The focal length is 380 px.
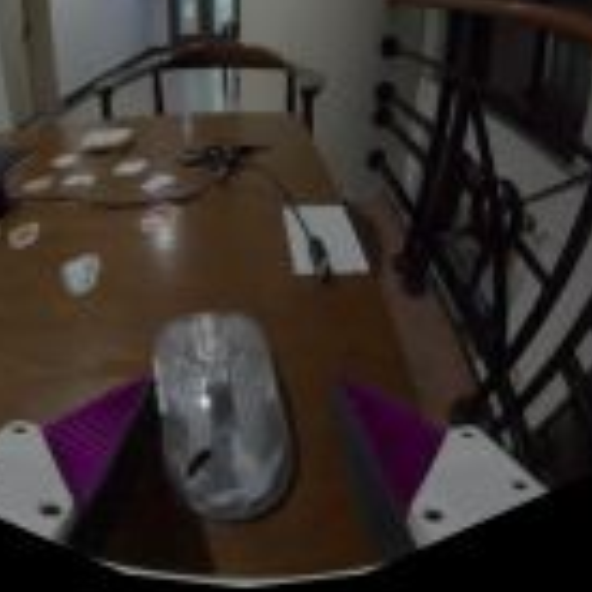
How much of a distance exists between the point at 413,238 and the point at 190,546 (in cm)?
117.4

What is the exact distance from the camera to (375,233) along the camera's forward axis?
1.453m

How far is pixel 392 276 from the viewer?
1282 mm

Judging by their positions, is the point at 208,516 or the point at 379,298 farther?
the point at 379,298

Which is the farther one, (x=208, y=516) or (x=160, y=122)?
(x=160, y=122)

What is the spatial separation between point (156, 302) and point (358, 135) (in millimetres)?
1376

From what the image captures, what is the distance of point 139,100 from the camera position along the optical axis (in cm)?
315.2

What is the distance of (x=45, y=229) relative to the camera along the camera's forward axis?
11.93 inches

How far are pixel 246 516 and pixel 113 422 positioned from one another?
8.2cm

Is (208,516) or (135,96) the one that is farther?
(135,96)

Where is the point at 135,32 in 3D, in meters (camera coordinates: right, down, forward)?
(-2.499, -4.225, 4.536)

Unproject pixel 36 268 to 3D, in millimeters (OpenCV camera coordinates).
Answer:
(-218, -18, 263)

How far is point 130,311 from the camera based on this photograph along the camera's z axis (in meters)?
0.245

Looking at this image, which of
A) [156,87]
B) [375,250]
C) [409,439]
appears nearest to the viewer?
[409,439]

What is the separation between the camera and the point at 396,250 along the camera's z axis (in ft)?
4.509

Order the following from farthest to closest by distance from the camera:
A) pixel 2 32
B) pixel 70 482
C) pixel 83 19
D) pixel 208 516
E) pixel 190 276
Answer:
1. pixel 83 19
2. pixel 2 32
3. pixel 190 276
4. pixel 208 516
5. pixel 70 482

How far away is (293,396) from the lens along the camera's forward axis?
0.212 metres

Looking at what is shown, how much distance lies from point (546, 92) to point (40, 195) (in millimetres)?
4069

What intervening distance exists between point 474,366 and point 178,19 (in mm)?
6992

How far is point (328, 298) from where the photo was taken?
0.275 meters

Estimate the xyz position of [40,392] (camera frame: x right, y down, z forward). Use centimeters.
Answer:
(-15.1, 6.5, 18.5)

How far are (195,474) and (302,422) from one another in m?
0.068

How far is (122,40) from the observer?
4094 mm
